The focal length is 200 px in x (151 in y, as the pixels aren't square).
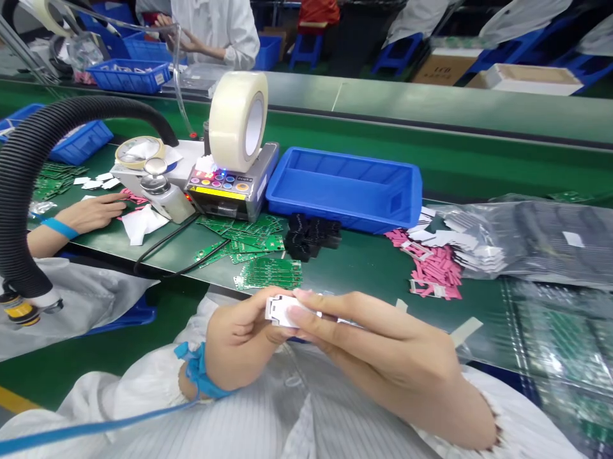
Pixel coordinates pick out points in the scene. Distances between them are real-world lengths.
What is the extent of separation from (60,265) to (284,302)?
0.431 meters

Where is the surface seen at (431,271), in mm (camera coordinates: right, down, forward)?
(195, 94, 424)

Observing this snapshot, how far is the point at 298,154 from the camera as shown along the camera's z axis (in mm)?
427

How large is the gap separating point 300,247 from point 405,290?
19.0cm

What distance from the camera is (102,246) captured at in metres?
0.282

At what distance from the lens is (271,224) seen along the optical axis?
0.385 meters

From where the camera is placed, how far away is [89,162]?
14.29 inches

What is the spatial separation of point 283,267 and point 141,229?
0.281 m

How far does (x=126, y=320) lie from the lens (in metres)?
0.682

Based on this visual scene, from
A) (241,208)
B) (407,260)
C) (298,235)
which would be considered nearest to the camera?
(241,208)

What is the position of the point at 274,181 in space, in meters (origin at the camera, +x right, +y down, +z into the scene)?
(-0.058, -0.119, 0.369)

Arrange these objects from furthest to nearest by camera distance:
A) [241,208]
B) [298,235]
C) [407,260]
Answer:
[407,260] > [298,235] > [241,208]

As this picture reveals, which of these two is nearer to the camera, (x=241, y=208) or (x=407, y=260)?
(x=241, y=208)

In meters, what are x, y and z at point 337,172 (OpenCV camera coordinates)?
(0.060, -0.163, 0.471)

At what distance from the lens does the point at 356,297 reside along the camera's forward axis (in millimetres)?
152

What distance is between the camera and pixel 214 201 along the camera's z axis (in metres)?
0.289

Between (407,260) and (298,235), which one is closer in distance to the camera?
(298,235)

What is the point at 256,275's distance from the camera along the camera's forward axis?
0.322 meters

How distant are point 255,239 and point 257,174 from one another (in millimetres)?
148

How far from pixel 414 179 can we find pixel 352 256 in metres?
0.210

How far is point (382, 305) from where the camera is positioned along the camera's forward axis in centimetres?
15.2

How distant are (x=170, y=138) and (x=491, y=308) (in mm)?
648
